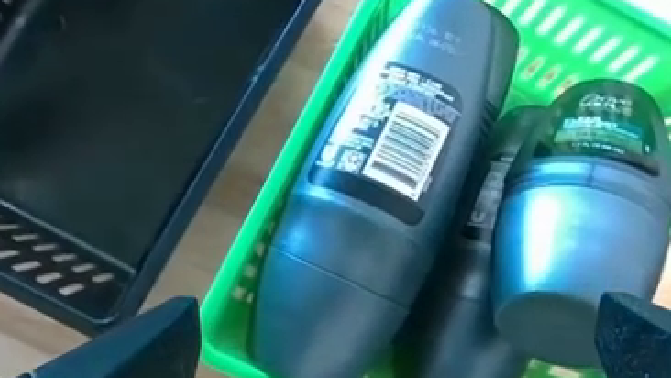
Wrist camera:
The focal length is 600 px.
closer to viewer the spot at column 376, row 133 vs the spot at column 565, row 44 ... The spot at column 376, row 133.
depth to the spot at column 184, row 171 ... 21.9 centimeters.
more distant of the spot at column 11, row 127 / the spot at column 323, row 369 ... The spot at column 11, row 127.
